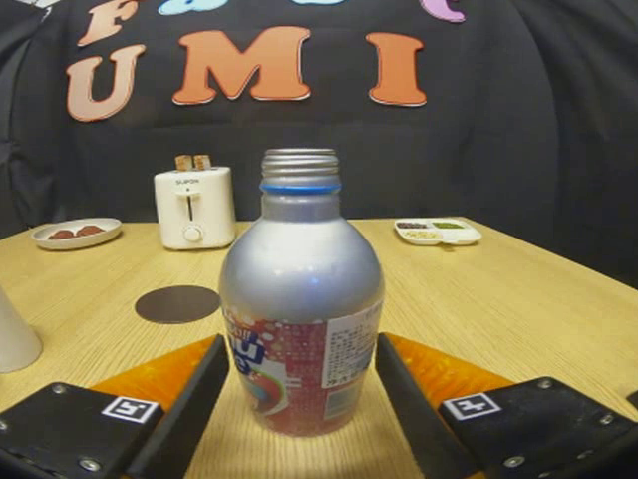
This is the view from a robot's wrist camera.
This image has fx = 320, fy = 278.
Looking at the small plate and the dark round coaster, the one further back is the small plate.
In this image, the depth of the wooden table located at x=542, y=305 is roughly 11.1 inches.
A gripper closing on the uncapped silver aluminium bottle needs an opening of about 2.5 inches.
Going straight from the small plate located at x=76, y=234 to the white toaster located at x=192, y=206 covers 12.1 inches.
